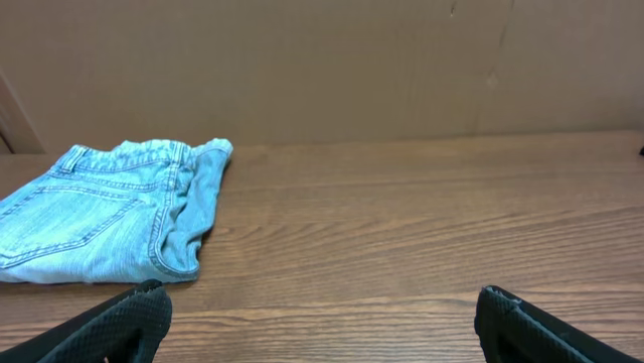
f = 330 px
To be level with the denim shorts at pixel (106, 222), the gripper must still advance 22 centimeters.
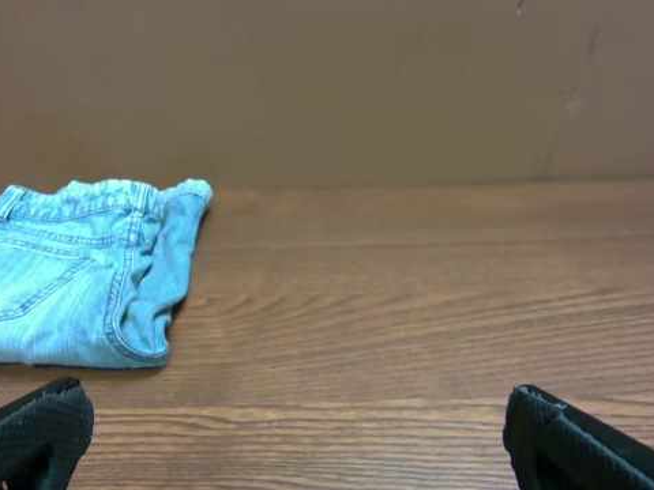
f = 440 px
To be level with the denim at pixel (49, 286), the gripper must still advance 24 centimeters.
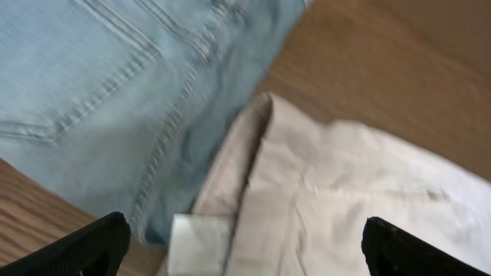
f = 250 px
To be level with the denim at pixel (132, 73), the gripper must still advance 13 centimeters.
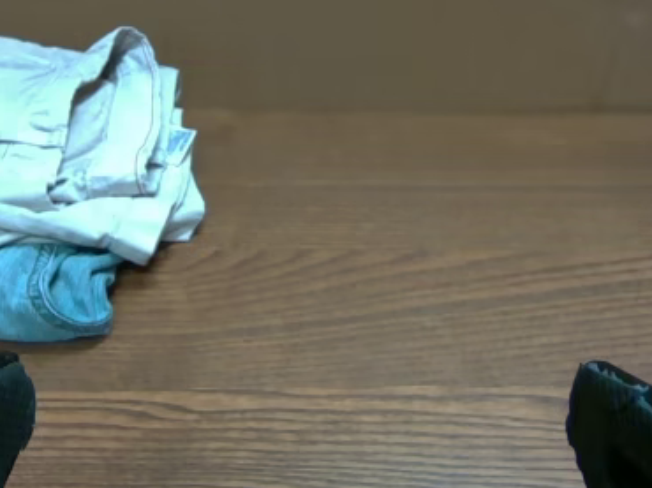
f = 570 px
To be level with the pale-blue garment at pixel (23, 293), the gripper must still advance 18 centimeters.
